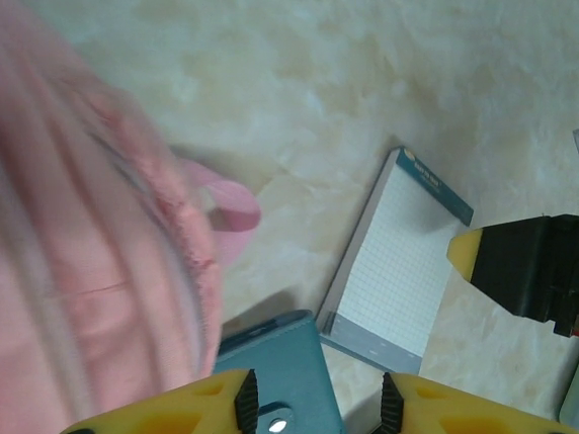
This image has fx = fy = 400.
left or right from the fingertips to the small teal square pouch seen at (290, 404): Left.
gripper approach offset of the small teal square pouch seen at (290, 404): 104 millimeters.
